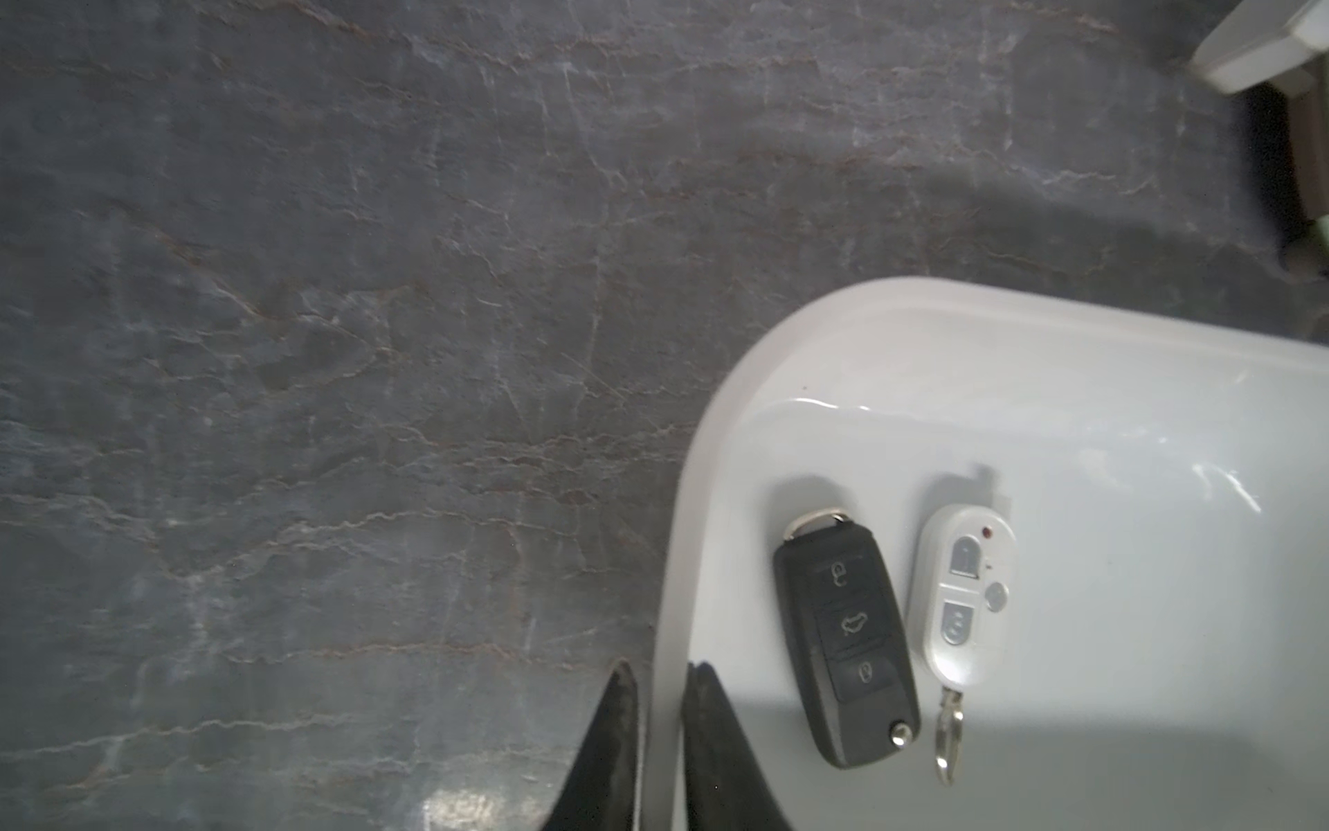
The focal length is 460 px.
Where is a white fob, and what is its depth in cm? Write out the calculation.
Pixel: (962, 593)
Opposite edges: (911, 589), (1008, 605)
Span in pixels = √((1008 − 911)² + (605 − 589)²) = 98 px
Physical span ≈ 3.0 cm
Depth = focal length × physical span / span in pixels = 460 × 3.0 / 98 = 14.1 cm
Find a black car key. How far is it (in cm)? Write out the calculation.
Pixel: (833, 584)
Opposite edges: (789, 651), (901, 622)
Span in pixels = √((901 − 789)² + (651 − 622)²) = 116 px
Physical span ≈ 3.4 cm
Depth = focal length × physical span / span in pixels = 460 × 3.4 / 116 = 13.5 cm
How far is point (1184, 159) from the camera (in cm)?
18.3
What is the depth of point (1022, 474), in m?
0.15
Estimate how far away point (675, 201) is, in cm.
15.7
